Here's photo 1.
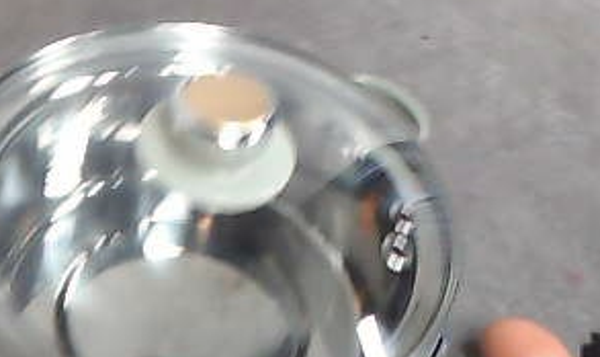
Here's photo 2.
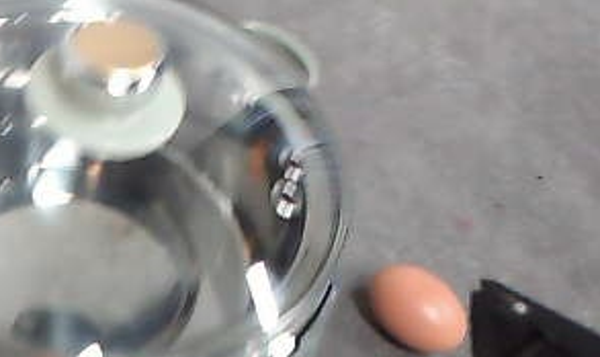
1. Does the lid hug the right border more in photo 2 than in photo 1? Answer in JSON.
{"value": "no"}
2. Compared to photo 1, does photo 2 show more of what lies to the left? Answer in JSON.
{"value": "no"}
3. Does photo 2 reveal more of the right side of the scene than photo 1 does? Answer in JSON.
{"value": "yes"}
